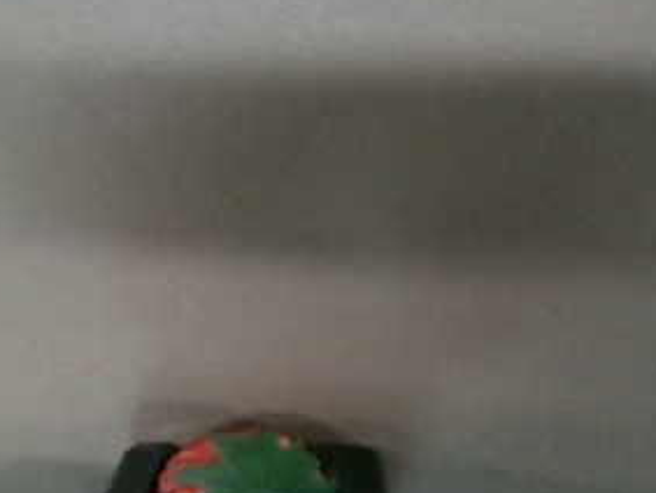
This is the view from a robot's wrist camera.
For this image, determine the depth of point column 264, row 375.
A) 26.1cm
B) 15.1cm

B) 15.1cm

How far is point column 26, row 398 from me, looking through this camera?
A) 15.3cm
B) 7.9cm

A) 15.3cm

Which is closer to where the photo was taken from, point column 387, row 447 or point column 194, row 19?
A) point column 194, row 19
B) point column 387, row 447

A) point column 194, row 19

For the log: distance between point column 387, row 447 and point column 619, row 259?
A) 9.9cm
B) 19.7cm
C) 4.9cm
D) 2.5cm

C) 4.9cm

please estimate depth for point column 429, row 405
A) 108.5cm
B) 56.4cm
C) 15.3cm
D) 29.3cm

C) 15.3cm

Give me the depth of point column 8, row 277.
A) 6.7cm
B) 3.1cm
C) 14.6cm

C) 14.6cm

